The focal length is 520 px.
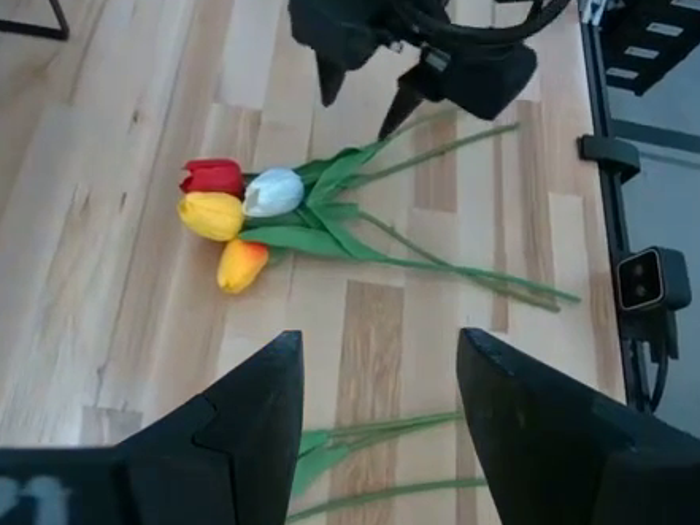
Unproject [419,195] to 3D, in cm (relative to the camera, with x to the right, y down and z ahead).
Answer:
(6.0, -5.8, 44.7)

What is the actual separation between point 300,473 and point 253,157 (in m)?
0.25

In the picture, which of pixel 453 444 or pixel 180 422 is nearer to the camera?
pixel 180 422

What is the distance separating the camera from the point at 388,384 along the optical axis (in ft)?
1.26

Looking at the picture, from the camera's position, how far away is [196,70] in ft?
1.49

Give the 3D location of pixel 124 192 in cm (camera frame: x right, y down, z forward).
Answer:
(-17.7, -5.5, 40.0)

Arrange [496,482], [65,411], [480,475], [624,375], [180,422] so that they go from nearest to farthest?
1. [180,422]
2. [496,482]
3. [65,411]
4. [480,475]
5. [624,375]

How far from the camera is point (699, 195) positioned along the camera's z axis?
1.66 metres

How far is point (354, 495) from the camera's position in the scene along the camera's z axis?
351mm

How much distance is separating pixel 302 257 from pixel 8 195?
22.8 centimetres

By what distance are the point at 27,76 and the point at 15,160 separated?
8.2 centimetres

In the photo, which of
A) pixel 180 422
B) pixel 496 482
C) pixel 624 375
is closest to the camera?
pixel 180 422

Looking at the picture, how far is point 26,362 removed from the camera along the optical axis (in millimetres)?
343

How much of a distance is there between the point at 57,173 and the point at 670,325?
1.617ft

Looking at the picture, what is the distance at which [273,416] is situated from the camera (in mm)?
74

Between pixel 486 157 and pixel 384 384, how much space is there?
0.758 ft

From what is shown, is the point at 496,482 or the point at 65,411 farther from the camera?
the point at 65,411

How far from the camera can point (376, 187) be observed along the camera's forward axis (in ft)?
1.45

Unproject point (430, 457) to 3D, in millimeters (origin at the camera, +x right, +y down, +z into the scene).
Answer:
(58, 140, 370)

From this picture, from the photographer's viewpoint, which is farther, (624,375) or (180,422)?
(624,375)

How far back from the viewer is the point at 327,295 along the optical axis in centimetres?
39.9

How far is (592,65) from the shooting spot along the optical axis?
0.55m

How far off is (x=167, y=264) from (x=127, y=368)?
0.267 feet
